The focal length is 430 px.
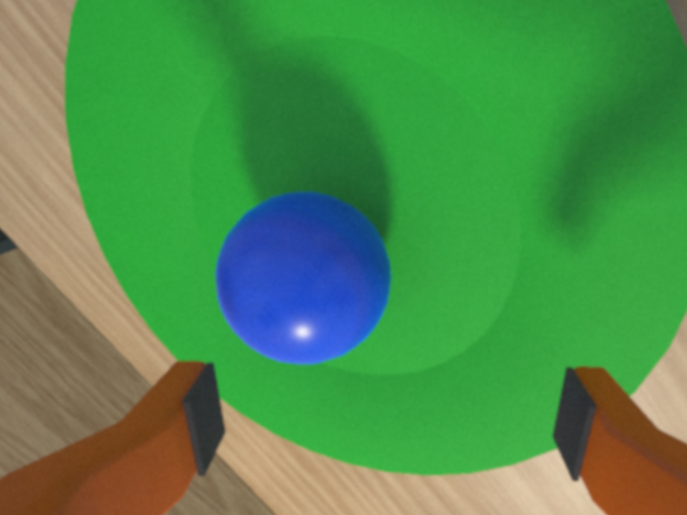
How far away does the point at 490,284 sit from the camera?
0.152m

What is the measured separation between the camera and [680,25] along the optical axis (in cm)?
10.4

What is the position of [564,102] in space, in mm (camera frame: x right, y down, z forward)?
(61, -42, 113)

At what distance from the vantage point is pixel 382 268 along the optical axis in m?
0.134

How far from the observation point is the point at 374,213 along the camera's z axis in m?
0.159

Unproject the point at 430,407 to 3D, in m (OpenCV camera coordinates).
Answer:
(0.039, 0.065, 0.181)

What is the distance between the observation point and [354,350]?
0.192m

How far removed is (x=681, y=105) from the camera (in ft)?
0.326

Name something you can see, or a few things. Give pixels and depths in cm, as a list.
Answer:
- ball (303, 278): 12.0 cm
- plate (408, 108): 13.8 cm

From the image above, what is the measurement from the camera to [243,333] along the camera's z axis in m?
0.131

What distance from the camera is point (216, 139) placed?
174mm
